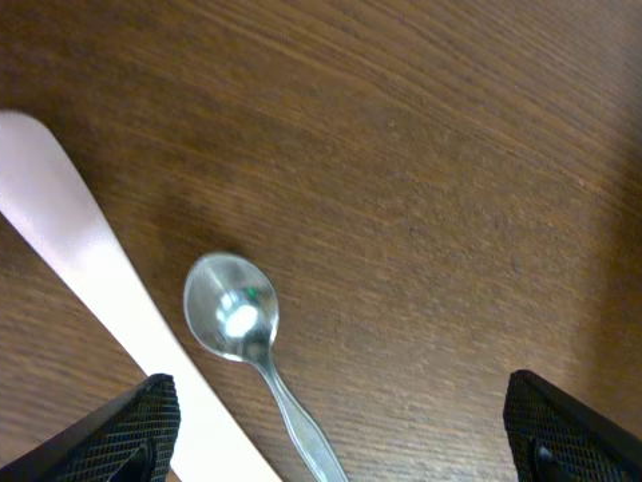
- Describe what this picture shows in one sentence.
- A metal spoon and a pale, flat, round-ended utensil lie side by side on a brown wood-grain surface, with two dark gripper fingertips at the bottom edge of the view.
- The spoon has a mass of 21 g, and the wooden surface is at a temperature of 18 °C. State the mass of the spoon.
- 21 g
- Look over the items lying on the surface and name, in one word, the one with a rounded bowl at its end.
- Spoon
- how far is it the loose shiny metal spoon at pixel [233, 311] to the pale pink flat plastic utensil at pixel [63, 241]
Reply in plain English.
- Best guess: 5 centimetres.
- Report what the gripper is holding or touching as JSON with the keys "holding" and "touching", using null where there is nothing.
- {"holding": null, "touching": null}
- Check the photo: how much farther is the spot at [631, 247] than the pale pink flat plastic utensil at pixel [63, 241]? Reply in plain English.
- About 7 centimetres.
